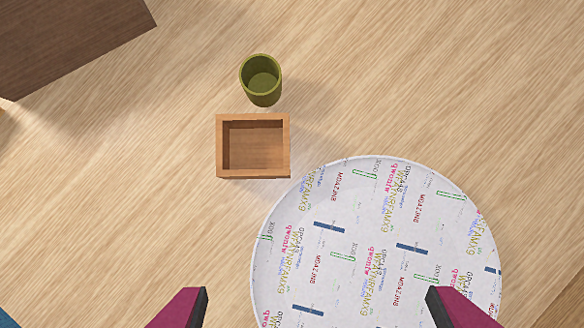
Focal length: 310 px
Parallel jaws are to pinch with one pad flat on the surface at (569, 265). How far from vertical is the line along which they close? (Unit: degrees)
0
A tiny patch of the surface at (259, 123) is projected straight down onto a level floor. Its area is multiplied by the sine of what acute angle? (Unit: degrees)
2
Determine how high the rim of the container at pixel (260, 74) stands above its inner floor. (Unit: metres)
0.04
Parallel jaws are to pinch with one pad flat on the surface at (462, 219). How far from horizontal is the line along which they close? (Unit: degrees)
67
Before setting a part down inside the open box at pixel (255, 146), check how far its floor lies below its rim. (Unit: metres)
0.04
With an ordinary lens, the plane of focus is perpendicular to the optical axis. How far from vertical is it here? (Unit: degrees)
83
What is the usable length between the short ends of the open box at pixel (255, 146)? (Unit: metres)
0.06
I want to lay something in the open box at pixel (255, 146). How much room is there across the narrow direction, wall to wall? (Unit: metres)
0.05
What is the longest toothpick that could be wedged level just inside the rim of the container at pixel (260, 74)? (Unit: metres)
0.04
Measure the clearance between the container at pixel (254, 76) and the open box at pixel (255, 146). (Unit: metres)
0.02
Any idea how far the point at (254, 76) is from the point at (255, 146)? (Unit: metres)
0.08
